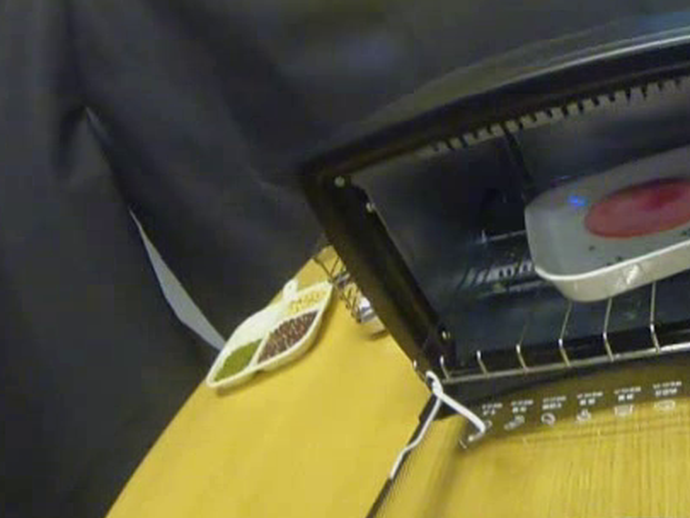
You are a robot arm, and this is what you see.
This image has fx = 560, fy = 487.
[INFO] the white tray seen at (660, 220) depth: 26.3 centimeters
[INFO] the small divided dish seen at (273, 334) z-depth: 59.6 centimeters
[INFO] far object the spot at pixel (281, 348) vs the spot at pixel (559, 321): The spot at pixel (281, 348)
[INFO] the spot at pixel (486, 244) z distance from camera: 37.8 centimeters
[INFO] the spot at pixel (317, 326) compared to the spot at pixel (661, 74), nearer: The spot at pixel (661, 74)
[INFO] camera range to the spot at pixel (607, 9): 56.5 centimeters
